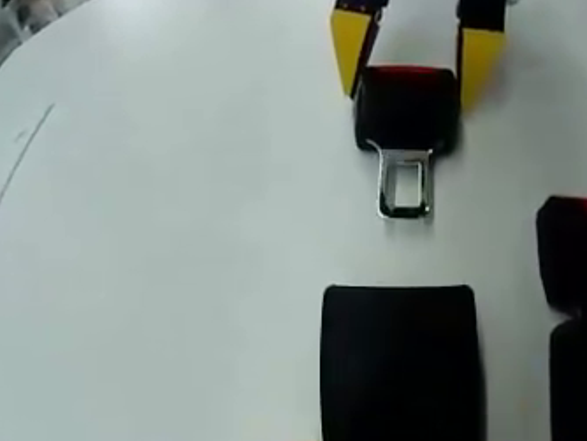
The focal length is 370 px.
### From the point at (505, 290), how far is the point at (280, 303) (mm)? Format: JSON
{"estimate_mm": 96}

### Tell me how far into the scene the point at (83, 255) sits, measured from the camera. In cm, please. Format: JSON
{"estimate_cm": 19.9}

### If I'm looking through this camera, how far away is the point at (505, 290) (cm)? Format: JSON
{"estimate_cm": 13.5}

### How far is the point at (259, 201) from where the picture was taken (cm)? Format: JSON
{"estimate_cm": 18.6}

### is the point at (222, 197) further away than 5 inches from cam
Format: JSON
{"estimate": true}

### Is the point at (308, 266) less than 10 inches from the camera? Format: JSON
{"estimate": true}

